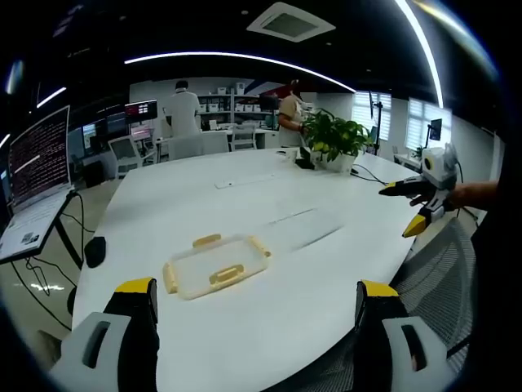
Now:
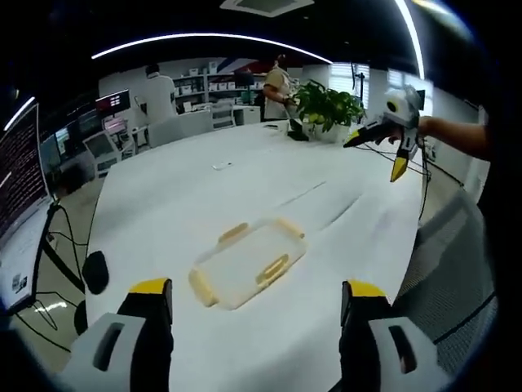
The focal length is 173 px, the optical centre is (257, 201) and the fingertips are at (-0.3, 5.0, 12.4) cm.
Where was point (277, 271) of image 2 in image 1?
[231, 277]
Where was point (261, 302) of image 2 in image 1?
[211, 300]
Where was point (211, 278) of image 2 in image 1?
[178, 272]
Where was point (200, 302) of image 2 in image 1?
[166, 290]
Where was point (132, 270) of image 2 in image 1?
[126, 257]
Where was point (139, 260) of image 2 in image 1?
[133, 250]
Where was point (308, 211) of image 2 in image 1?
[284, 234]
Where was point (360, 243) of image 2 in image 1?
[325, 270]
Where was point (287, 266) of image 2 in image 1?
[244, 276]
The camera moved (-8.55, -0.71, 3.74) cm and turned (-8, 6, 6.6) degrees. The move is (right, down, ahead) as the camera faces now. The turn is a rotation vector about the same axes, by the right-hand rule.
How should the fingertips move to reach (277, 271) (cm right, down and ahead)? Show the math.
Same point in image 1: (231, 277)
Lens distortion: small
With the camera's turn undone = (231, 277) rotated by (8, -6, -6.6) degrees = (221, 254)
Disparity in x = 221 - 277 = -56 px
Pixels from centre = 221 - 257 = -36 px
Depth = (focal length * move right - pixels from centre * move ahead) / disparity = (173 * (-8.55) - (-36) * 3.74) / (-56) = (-1479.15 - (-134.64)) / (-56) = -1344.51 / (-56) = 24.0 cm
Right of the camera: about 2.9 cm
Down from the camera: about 10.2 cm
From the fingertips = (right, down, depth) - fingertips = (2.9, 10.2, 24.0) - (-0.3, 5.0, 12.4) = (3.2, 5.2, 11.6) cm
Is that point where the fingertips would close? no
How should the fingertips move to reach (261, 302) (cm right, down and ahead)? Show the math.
Same point in image 1: (211, 300)
Lens distortion: too large to triangulate
Estimated depth: about 20.8 cm
Right of the camera: about 0.5 cm
Down from the camera: about 13.7 cm
From the fingertips = (right, down, depth) - fingertips = (0.5, 13.7, 20.8) - (-0.3, 5.0, 12.4) = (0.8, 8.7, 8.4) cm
Is that point where the fingertips would close? no
